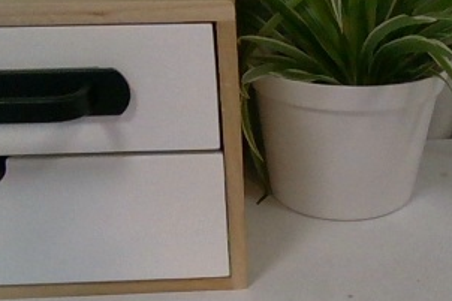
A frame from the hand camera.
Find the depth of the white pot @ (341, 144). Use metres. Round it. 0.49 metres
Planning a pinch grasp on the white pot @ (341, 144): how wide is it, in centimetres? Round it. 14 centimetres
